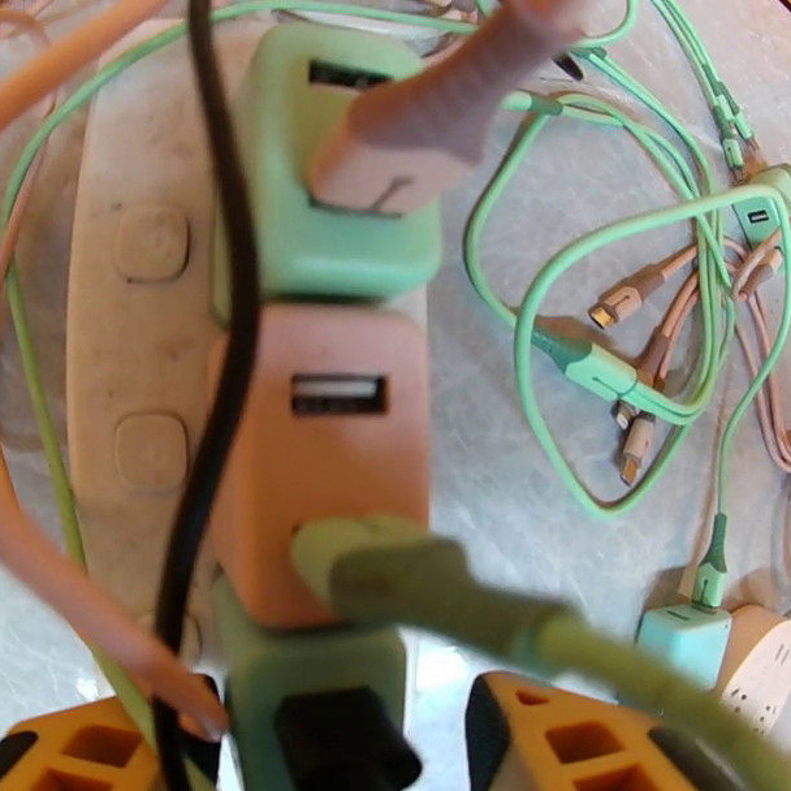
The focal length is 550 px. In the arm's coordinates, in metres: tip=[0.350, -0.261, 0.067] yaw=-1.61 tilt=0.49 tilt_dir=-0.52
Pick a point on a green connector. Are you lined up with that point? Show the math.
Green connector: at (305, 76)
Spot straight below the gripper: (292, 585)
Gap right in the picture: about -0.012 m (measured in the arm's xy plane; from this camera angle, the point appears right of the landing spot)
Gap up in the picture: about 0.097 m
Picture right, in the arm's axes = (cos(yaw), sin(yaw)) = (cos(-1.61), sin(-1.61)) = (-0.039, -0.999)
Picture up, in the arm's axes = (-sin(yaw), cos(yaw)) = (0.999, -0.039)
Move = gap right * picture right + gap up * picture up = -0.012 * (-0.039, -0.999) + 0.097 * (0.999, -0.039) = (0.097, 0.008) m
New position = tip + move = (0.350, -0.261) + (0.097, 0.008) = (0.447, -0.253) m
Distance to move = sqrt(0.097^2 + 0.008^2) = 0.097 m
Lined up (within 0.02 m)? 0.097 >= 0.02, so no
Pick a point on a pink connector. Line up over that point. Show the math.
Pink connector: at (333, 432)
Spot straight below the gripper: (292, 585)
Gap right in the picture: about -0.008 m (measured in the arm's xy plane; from this camera angle, the point appears right of the landing spot)
Gap up in the picture: about 0.047 m
Picture right, in the arm's axes = (cos(yaw), sin(yaw)) = (cos(-1.61), sin(-1.61)) = (-0.039, -0.999)
Picture up, in the arm's axes = (-sin(yaw), cos(yaw)) = (0.999, -0.039)
Move = gap right * picture right + gap up * picture up = -0.008 * (-0.039, -0.999) + 0.047 * (0.999, -0.039) = (0.047, 0.006) m
New position = tip + move = (0.350, -0.261) + (0.047, 0.006) = (0.397, -0.255) m
Distance to move = sqrt(0.047^2 + 0.006^2) = 0.047 m
Already lined up (within 0.02 m)? 0.047 >= 0.02, so no
